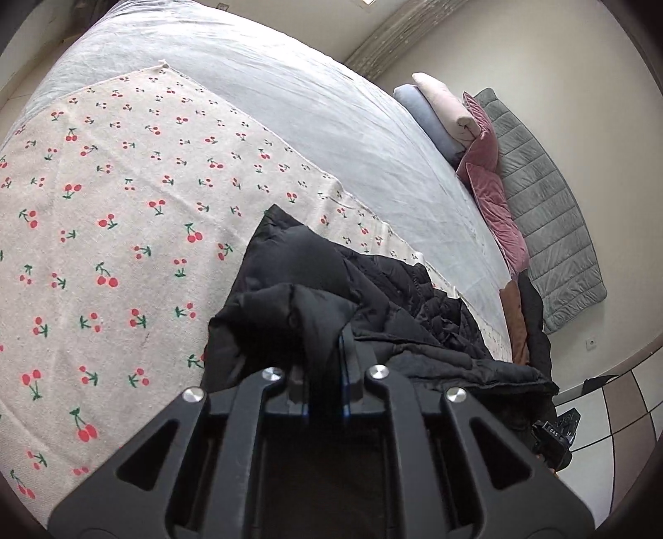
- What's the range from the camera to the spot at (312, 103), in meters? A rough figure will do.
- 0.41 metres.
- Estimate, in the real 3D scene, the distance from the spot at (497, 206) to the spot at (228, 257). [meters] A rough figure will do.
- 1.43 metres.
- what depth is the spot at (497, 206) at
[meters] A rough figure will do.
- 1.13 metres.
